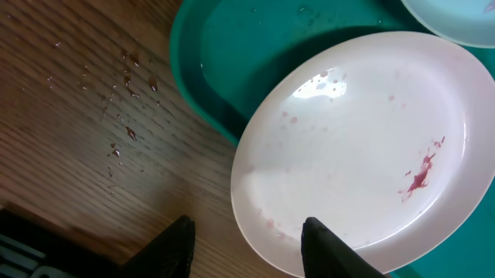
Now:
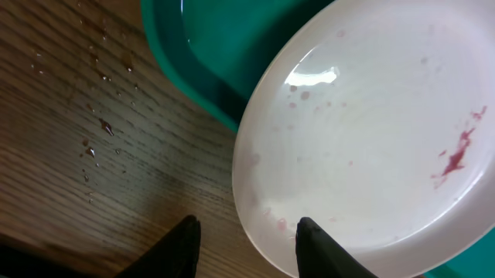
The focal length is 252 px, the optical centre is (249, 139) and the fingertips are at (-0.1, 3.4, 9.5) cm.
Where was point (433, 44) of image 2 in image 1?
[399, 86]
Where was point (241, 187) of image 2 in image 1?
[238, 190]
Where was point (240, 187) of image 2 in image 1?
[236, 190]
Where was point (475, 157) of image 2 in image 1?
[436, 178]
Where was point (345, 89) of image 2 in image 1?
[327, 116]
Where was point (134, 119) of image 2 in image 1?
[154, 129]
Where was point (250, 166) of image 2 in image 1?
[246, 173]
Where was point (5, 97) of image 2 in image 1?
[55, 106]
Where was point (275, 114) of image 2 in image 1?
[269, 133]
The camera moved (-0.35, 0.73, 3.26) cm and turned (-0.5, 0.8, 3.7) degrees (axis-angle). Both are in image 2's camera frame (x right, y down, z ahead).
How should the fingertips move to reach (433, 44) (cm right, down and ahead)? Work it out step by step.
In image 1: (399, 86)
Lens distortion: small
Corrected for the turn = (399, 86) rotated by (0.5, -0.8, -3.7) degrees = (391, 75)
Disparity in x = 391 - 433 = -42 px
Pixels from centre = 391 - 249 = 142 px
Depth = (focal length * move right - pixels from centre * move ahead) / disparity = (252 * (-0.35) - 142 * 3.26) / (-42) = (-88.2 - 462.92) / (-42) = -551.12 / (-42) = 13.1 cm
Right of the camera = (x - centre x) * depth / focal length = (433 - 249) * 13.1 / 252 = 9.6 cm
Down from the camera = (y - centre y) * depth / focal length = (44 - 139) * 13.1 / 252 = -4.9 cm
Offset = (right, down, depth) - fingertips = (9.6, -4.9, 13.1) - (-0.1, 3.4, 9.5) = (9.7, -8.3, 3.6) cm
Between the fingers? no
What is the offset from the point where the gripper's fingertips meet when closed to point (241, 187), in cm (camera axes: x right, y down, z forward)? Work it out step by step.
In image 1: (238, 190)
Lens distortion: small
Corrected for the turn = (238, 190) rotated by (0.5, -0.8, -3.7) degrees = (238, 188)
Disparity in x = 238 - 241 = -3 px, too small to triangulate
Estimated depth ≈ 13.0 cm
Right of the camera = (x - centre x) * depth / focal length = (241 - 249) * 13.0 / 252 = -0.4 cm
Down from the camera = (y - centre y) * depth / focal length = (187 - 139) * 13.0 / 252 = 2.5 cm
Offset = (right, down, depth) - fingertips = (-0.4, 2.5, 13.0) - (-0.1, 3.4, 9.5) = (-0.3, -0.9, 3.5) cm
Between the fingers? no
